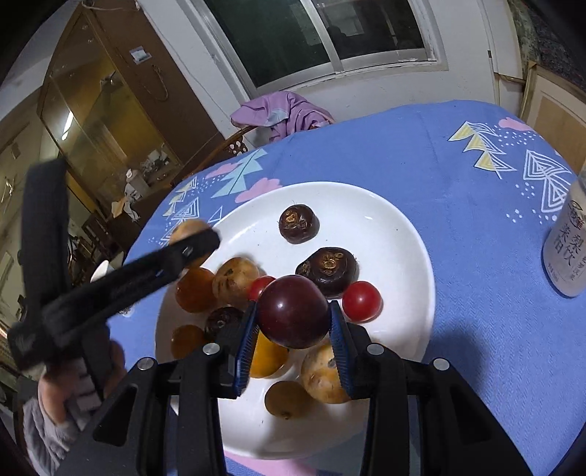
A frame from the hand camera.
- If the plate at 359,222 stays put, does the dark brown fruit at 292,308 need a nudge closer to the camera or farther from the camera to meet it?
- Farther.
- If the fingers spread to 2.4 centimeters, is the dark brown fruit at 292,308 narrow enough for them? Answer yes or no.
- No.
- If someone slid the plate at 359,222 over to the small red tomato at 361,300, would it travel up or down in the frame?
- Down.
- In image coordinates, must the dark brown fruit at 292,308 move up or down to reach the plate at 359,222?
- Up.
